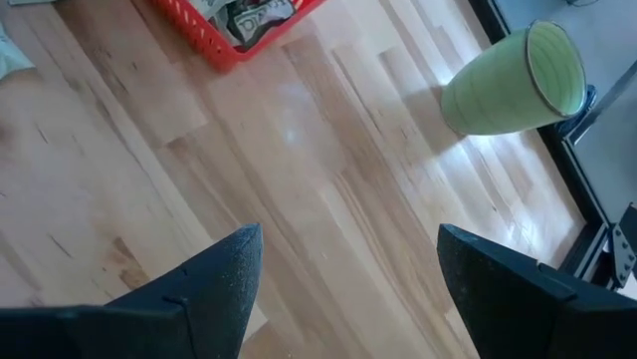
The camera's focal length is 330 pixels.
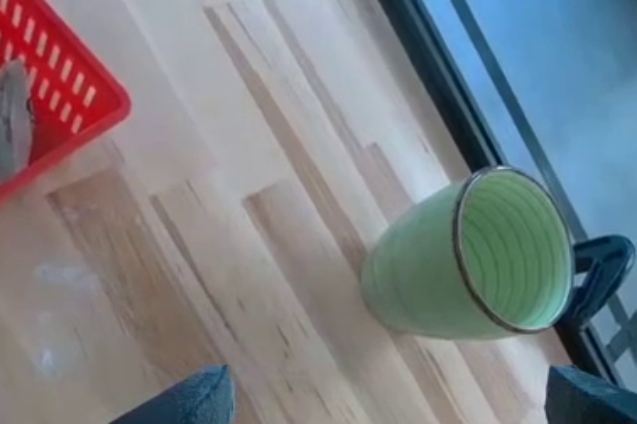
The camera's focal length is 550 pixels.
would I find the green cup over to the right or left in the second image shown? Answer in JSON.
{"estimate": "right"}
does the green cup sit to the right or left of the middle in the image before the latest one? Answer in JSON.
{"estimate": "right"}
